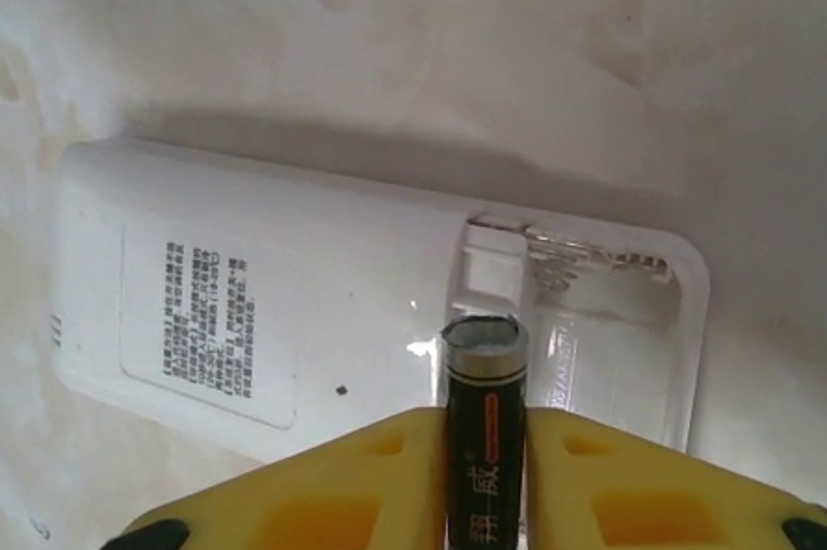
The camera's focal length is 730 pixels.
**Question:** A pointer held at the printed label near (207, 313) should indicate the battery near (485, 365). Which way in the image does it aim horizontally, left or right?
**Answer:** Right.

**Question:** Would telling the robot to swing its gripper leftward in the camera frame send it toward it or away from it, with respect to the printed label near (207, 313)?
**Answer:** Toward it.

